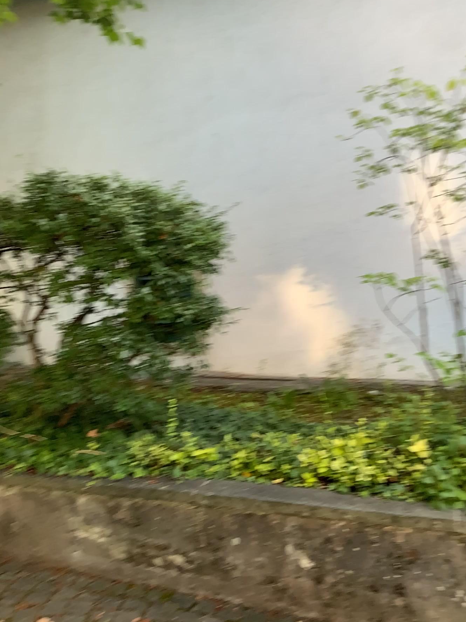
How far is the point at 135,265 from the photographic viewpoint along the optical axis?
8.91 feet

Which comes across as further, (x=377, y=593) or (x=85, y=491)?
(x=85, y=491)

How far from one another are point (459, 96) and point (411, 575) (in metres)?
2.24

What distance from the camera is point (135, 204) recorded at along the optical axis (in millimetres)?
2639

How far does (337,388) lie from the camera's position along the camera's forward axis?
4075 millimetres

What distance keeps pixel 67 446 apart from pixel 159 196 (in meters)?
1.38

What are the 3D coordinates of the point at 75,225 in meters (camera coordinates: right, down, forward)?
(-0.79, -0.43, 2.79)

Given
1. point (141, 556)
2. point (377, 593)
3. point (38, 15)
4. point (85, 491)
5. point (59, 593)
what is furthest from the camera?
point (38, 15)

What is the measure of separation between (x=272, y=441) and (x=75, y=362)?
125 centimetres

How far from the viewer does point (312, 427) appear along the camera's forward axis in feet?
9.48

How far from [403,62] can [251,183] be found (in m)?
1.15

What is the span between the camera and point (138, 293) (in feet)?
8.93

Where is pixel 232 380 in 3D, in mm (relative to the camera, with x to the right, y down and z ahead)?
(0, 523, 4194)

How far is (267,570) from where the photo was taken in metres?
2.34

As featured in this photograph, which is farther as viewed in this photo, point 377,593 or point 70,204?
point 70,204

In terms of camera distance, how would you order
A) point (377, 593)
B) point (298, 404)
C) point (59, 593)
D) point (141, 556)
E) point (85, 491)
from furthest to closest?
point (298, 404), point (85, 491), point (141, 556), point (59, 593), point (377, 593)

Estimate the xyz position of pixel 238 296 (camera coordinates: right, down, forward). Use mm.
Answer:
(29, -81, 3117)

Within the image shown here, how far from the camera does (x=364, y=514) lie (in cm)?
218

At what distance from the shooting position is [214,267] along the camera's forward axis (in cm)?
285

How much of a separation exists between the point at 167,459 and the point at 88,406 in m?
0.86

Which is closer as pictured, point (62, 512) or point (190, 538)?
point (190, 538)

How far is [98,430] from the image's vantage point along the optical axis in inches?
124

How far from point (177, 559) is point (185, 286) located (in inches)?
49.9
